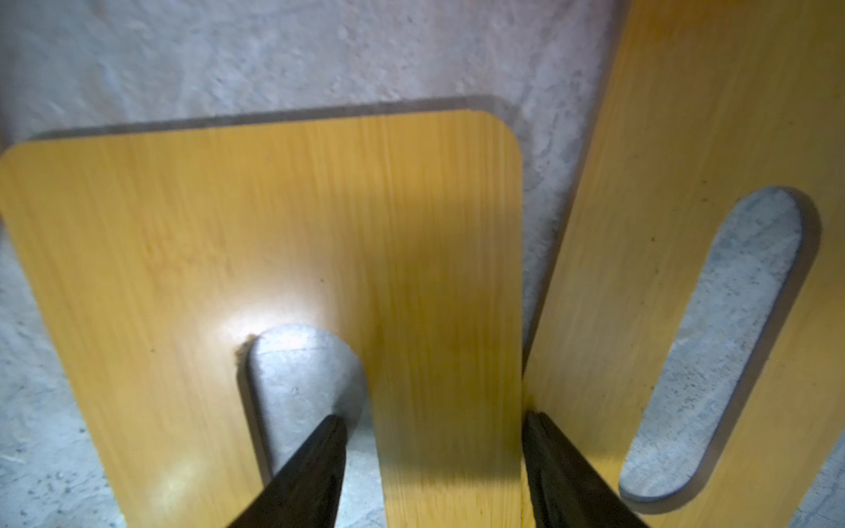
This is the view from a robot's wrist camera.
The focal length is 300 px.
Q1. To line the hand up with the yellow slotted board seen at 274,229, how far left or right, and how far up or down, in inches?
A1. left 1.6 in, up 2.4 in

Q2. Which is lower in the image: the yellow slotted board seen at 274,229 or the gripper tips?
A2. the gripper tips

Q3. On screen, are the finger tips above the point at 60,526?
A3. yes

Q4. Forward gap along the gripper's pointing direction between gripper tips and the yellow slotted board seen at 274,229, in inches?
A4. 0.4 in

